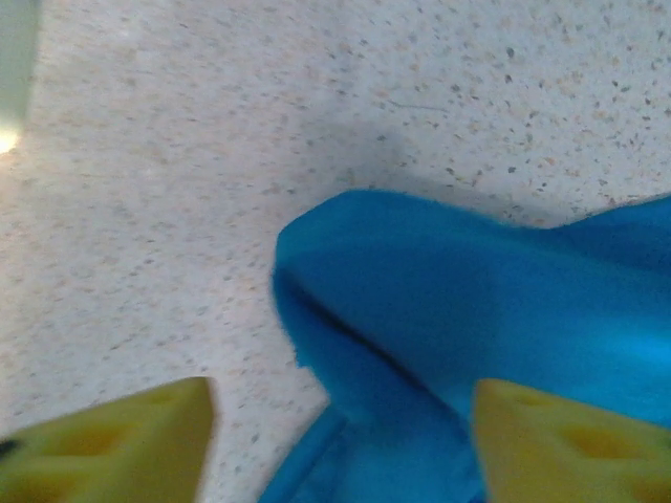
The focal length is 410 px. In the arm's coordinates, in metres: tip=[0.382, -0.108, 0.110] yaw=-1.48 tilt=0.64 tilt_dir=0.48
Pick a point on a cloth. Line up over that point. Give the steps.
Cloth: pixel (411, 299)
Going straight down, the gripper lands at: (393, 357)
Gap right in the picture: about 0.008 m
Gap up in the picture: about 0.023 m
Picture right, in the arm's axes = (cos(yaw), sin(yaw)) = (cos(-1.48), sin(-1.48)) = (0.091, -0.996)
Picture up, in the arm's axes = (-sin(yaw), cos(yaw)) = (0.996, 0.091)
Move = gap right * picture right + gap up * picture up = 0.008 * (0.091, -0.996) + 0.023 * (0.996, 0.091) = (0.024, -0.006) m
New position = tip + move = (0.382, -0.108) + (0.024, -0.006) = (0.406, -0.114) m
Distance to move = sqrt(0.024^2 + (-0.006)^2) = 0.025 m
Lined up already (within 0.02 m)? 0.025 >= 0.02, so no
